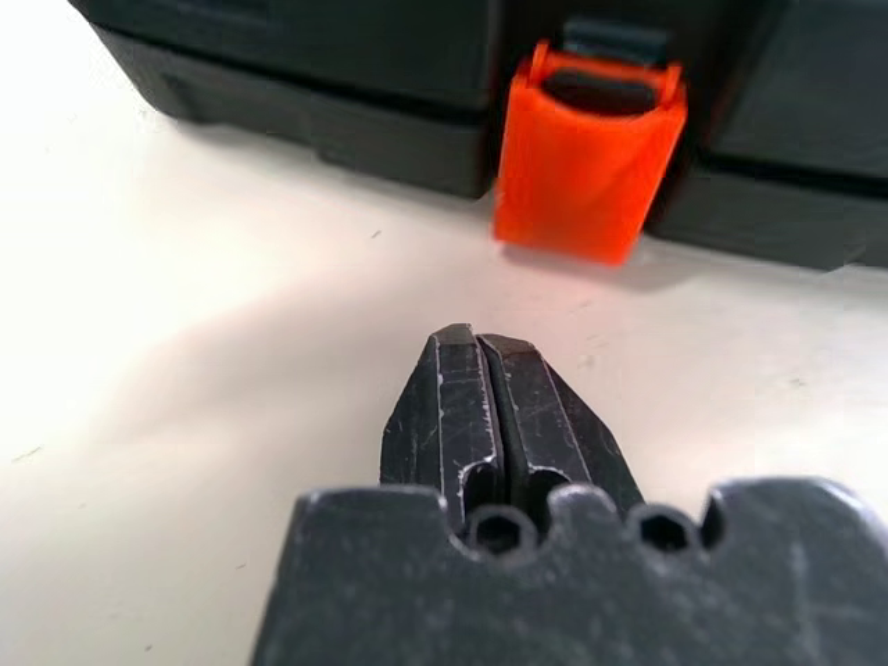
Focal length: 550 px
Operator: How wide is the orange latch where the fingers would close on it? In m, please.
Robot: 0.027 meters.
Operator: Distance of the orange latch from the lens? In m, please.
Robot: 0.087 meters.
